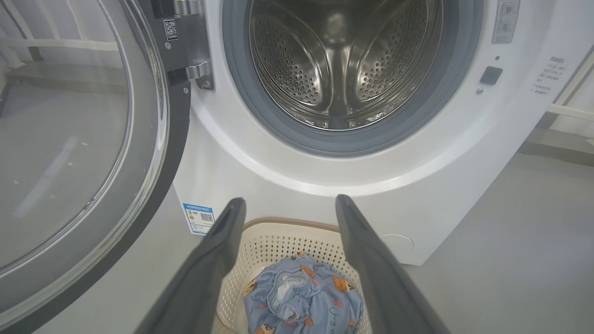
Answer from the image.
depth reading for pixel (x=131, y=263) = 19.4 in
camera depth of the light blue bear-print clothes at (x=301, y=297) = 15.1 in
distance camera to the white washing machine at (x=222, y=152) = 15.3 in
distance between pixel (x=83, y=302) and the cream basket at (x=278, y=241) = 15.3 in
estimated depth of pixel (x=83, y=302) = 16.6 in
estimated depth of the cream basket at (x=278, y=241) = 19.4 in
